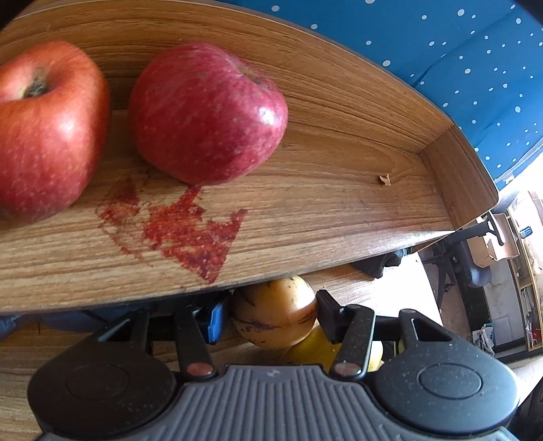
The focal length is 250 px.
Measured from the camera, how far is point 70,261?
75mm

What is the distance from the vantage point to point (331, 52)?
0.116 m

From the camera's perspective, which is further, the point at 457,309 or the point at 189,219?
the point at 457,309

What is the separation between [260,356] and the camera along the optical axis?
159 millimetres

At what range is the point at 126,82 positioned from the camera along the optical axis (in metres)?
0.093

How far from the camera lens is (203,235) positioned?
107 millimetres

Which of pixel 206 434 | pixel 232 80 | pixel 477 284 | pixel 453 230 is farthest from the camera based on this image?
pixel 477 284

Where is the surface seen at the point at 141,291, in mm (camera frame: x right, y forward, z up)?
(-51, 86, -22)

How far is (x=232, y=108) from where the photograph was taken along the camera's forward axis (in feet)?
0.248

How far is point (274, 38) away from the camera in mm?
100

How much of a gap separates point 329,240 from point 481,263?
1.481 metres

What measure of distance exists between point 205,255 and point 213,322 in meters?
0.029

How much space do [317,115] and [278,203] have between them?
8.2 cm

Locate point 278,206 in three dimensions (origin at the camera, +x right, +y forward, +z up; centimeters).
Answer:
(0.3, 13.1, 1.5)

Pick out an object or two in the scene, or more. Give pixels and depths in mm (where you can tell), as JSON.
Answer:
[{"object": "brighter red apple", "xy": [44, 129]}, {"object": "dark red apple", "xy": [207, 112], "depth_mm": 73}]

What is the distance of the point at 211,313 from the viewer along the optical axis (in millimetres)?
101

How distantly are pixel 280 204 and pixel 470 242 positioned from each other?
4.703 ft

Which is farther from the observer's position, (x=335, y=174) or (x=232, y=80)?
(x=335, y=174)
